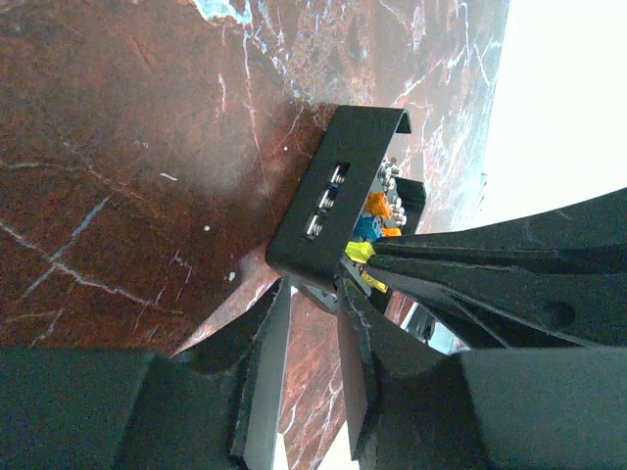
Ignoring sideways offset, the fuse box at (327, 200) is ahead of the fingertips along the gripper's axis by 3 cm.
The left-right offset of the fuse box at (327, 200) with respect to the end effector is 1 cm to the right.
